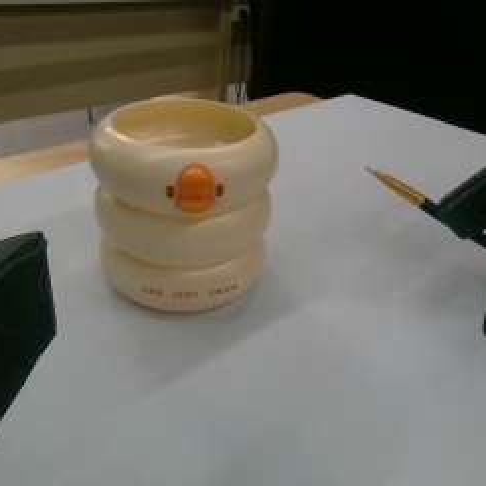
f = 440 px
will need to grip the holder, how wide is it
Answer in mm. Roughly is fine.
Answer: ~96 mm
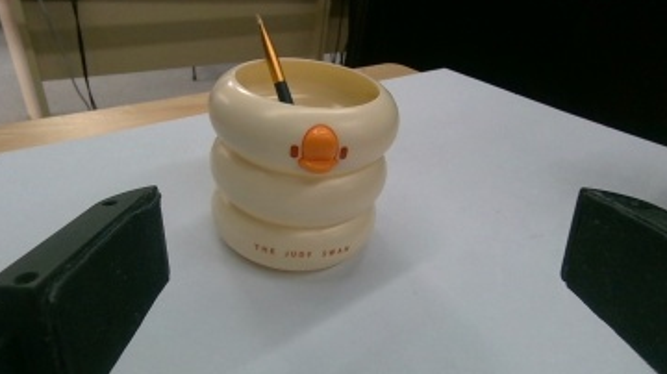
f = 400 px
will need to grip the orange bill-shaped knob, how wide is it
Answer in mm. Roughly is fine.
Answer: ~17 mm
